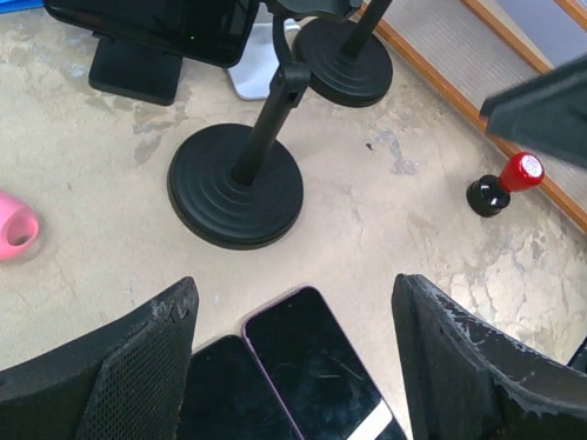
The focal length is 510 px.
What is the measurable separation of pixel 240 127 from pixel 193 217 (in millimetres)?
95

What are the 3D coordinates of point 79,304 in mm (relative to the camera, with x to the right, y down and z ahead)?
(-143, 56, 353)

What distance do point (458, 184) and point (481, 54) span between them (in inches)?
8.40

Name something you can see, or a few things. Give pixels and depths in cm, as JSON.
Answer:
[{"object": "round-base stand", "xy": [233, 188], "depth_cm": 41.0}, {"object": "small black stand", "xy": [133, 75], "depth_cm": 43.1}]

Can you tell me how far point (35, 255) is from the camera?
0.356 meters

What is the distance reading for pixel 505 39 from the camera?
63.7cm

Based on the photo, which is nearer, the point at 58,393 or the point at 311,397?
the point at 58,393

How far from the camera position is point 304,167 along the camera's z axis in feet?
1.510

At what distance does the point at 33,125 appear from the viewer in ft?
1.291

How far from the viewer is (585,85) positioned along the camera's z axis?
203 mm

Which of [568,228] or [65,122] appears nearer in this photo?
[65,122]

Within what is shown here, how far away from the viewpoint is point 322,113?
0.494m

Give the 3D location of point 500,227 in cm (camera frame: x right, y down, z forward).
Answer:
(21.6, 0.8, 51.1)

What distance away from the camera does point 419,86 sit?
55.8 cm

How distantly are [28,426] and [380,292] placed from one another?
1.254ft

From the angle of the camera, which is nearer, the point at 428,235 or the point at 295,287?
the point at 295,287

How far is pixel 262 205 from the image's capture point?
1.358ft

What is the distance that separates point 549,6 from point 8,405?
0.749 meters
